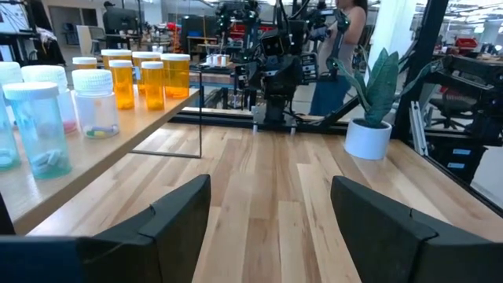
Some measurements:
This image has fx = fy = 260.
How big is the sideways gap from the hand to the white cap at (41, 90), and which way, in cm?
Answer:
14.0 cm to the left
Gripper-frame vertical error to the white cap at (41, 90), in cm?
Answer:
3.4 cm up
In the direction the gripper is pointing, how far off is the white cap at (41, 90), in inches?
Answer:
roughly 2.3 in
